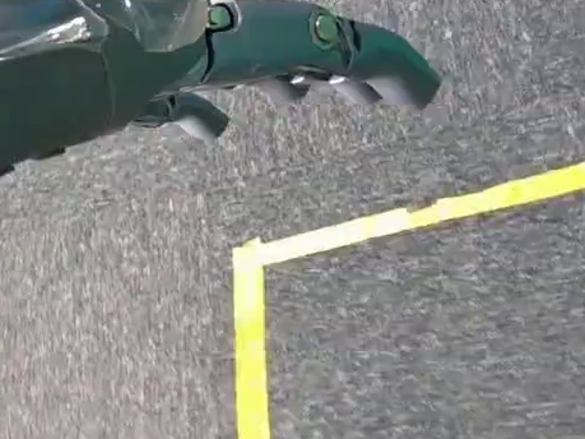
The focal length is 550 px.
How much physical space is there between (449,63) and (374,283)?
274 mm

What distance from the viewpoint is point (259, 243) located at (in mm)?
673

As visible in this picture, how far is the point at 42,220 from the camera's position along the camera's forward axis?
0.819 meters

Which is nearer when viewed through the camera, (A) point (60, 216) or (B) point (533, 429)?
(B) point (533, 429)

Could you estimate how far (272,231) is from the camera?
67.0 centimetres

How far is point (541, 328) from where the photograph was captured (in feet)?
1.741

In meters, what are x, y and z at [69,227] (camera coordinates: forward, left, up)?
(0.795, 0.322, -0.012)

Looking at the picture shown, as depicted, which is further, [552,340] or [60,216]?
[60,216]

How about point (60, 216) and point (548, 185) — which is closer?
point (548, 185)

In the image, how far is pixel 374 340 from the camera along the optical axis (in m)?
0.589

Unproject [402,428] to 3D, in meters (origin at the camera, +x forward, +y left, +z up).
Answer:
(0.556, -0.113, -0.215)

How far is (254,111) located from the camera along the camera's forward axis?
28.56 inches

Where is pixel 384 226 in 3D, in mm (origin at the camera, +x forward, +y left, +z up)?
(618, -104, -8)

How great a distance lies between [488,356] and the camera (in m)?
0.542

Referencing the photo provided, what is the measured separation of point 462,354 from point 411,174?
0.206m

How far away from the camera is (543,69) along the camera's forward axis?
596mm

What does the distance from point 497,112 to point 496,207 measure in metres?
0.109

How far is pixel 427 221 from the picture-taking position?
23.66 inches

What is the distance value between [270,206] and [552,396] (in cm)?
37.3

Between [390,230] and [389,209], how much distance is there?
24 mm

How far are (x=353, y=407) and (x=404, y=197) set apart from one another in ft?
0.781
